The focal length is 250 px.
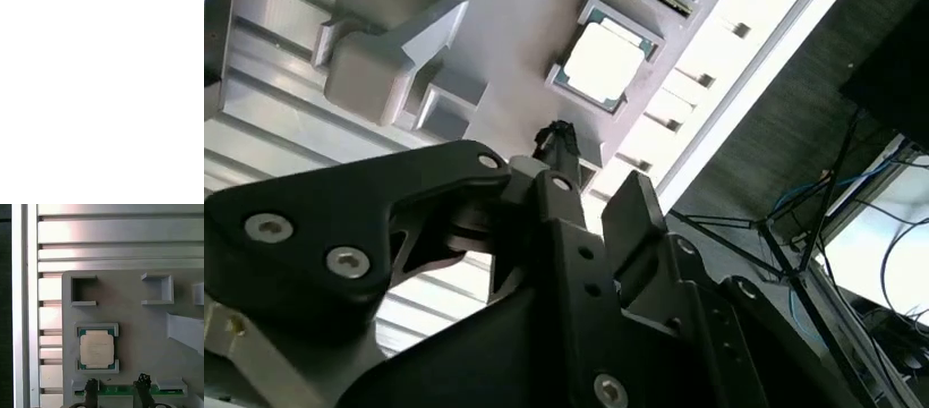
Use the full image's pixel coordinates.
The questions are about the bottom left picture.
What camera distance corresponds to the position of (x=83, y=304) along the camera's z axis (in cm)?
29.8

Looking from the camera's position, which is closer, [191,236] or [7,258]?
[191,236]

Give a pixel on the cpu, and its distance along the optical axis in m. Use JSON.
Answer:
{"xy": [96, 349], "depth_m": 0.322}

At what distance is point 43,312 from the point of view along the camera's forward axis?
0.344 metres

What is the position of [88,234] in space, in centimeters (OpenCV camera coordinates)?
(-1.9, -9.8, 34.1)

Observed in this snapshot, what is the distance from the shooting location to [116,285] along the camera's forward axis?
13.25 inches

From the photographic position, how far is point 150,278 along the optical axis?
12.67 inches

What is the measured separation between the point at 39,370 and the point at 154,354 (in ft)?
0.522

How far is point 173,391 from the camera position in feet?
1.042

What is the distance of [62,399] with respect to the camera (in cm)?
34.4

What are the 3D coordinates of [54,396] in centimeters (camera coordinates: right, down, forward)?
(-6.5, 12.3, 34.6)

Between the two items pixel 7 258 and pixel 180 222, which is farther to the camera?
pixel 7 258

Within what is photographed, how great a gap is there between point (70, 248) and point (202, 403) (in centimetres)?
26.7

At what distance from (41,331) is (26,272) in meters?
0.086

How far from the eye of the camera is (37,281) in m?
0.343

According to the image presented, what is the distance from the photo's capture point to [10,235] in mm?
1152

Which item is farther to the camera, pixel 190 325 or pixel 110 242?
pixel 110 242
